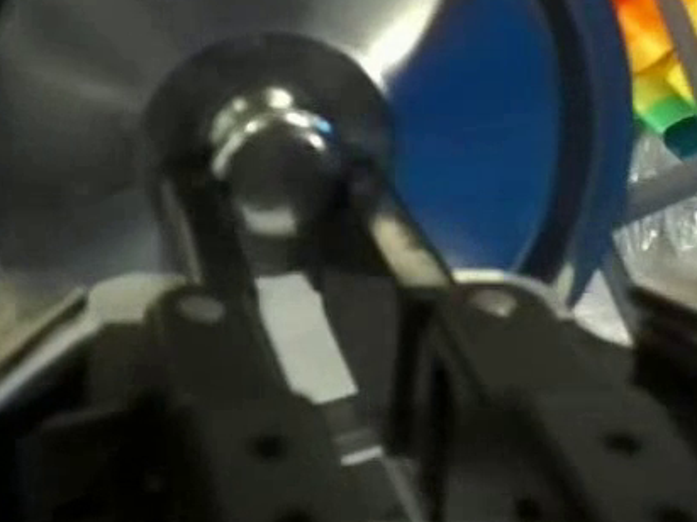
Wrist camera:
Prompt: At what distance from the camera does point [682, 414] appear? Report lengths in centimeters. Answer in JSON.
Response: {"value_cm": 13.0}

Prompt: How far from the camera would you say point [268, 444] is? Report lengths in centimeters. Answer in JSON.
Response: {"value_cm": 10.3}

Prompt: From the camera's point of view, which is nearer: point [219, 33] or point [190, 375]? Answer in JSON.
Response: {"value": "point [190, 375]"}

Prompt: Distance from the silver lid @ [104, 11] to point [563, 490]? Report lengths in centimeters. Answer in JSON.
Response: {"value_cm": 10.2}

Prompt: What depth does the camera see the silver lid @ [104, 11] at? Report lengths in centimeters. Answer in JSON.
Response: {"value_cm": 17.4}

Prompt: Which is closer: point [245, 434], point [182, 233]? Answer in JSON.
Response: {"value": "point [245, 434]"}

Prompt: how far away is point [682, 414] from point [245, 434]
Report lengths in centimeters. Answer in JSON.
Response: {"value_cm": 4.7}

